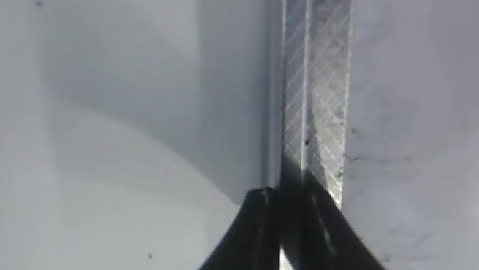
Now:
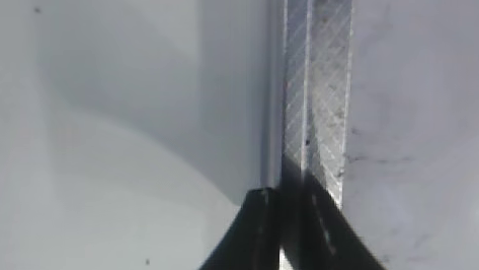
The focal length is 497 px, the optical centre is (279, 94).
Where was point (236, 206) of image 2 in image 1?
[236, 205]
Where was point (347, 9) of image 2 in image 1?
[347, 9]
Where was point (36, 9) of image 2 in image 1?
[35, 10]
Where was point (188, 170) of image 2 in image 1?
[188, 170]
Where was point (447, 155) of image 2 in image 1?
[447, 155]
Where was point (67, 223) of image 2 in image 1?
[67, 223]
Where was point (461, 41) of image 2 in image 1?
[461, 40]
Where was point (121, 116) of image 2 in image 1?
[120, 116]
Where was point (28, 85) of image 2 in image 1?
[28, 86]
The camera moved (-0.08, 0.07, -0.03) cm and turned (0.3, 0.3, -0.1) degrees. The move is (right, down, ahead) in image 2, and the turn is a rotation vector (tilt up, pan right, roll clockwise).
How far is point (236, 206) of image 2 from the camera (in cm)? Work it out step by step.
Match in image 1: (236, 205)
Lens distortion: small
Without the rotation = (236, 205) rotated by (-0.3, -0.3, 0.1) degrees = (233, 208)
Shift in x = 233 - 236 = -3 px, too small to triangulate
Depth by eye ~ 13.2 cm
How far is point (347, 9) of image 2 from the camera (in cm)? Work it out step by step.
Match in image 1: (347, 9)
Lens distortion: small
Without the rotation = (347, 9) rotated by (-0.3, -0.3, 0.1) degrees = (344, 12)
Shift in x = 344 - 347 = -3 px, too small to triangulate
Depth by eye ~ 11.8 cm
